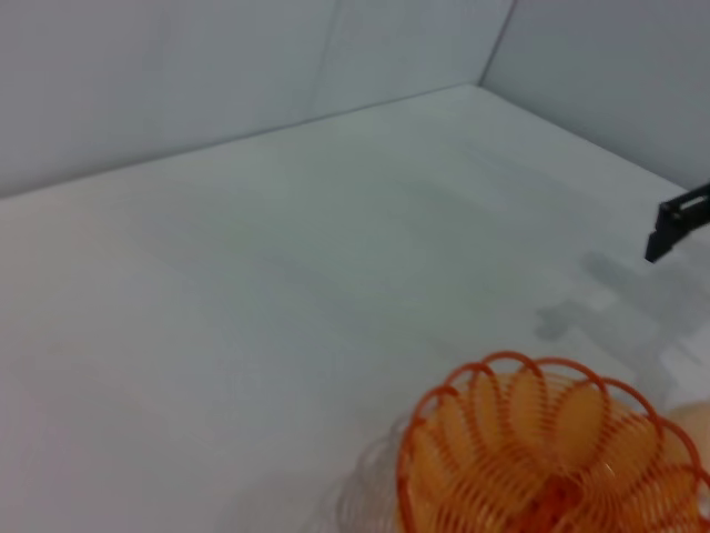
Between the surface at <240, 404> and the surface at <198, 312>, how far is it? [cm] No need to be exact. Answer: 7 cm
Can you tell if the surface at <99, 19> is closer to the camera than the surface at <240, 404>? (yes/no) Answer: no
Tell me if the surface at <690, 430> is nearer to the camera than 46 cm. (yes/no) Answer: yes
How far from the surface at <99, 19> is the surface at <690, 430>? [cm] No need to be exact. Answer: 39 cm
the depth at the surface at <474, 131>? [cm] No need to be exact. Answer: 74 cm
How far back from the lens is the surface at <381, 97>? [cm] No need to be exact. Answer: 70 cm
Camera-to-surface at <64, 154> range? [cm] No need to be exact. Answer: 42 cm
